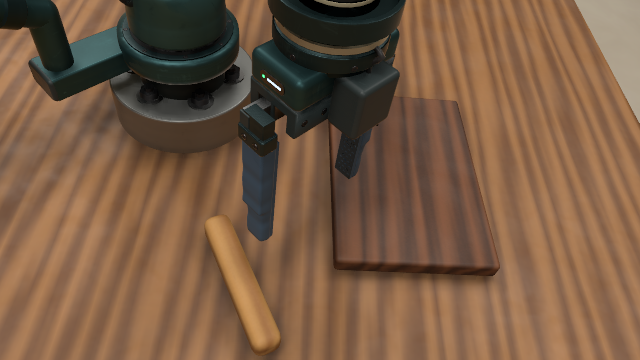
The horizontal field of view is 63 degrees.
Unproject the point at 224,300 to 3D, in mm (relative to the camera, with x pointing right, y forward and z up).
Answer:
(-80, 435, -101)

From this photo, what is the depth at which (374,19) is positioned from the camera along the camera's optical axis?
243mm

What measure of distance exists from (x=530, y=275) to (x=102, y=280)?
0.38 metres

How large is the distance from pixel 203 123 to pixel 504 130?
34.2 centimetres

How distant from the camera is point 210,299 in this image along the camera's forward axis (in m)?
0.43

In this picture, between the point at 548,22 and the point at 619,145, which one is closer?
the point at 619,145

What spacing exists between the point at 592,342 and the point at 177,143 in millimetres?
420

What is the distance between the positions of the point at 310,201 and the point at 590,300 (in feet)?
0.89

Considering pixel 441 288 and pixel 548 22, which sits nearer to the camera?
pixel 441 288

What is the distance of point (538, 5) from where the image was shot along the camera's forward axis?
0.79 meters

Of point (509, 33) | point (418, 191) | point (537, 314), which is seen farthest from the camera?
point (509, 33)

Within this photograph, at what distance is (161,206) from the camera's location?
0.49 meters

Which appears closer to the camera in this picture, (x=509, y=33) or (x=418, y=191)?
(x=418, y=191)

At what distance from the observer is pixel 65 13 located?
650 mm

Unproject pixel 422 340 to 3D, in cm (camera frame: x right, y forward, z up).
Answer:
(8.5, 43.2, -13.3)

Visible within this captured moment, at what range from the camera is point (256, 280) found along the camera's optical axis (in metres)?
0.43

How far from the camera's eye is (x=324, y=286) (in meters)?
0.45

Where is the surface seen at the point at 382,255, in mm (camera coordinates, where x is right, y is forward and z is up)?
(55, 458, -66)

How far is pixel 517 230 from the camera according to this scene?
515 millimetres

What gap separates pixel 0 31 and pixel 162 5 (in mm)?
312

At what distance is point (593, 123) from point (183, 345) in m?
0.53

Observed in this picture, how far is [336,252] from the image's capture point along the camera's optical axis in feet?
1.50

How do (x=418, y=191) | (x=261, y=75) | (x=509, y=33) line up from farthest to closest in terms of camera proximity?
1. (x=509, y=33)
2. (x=418, y=191)
3. (x=261, y=75)
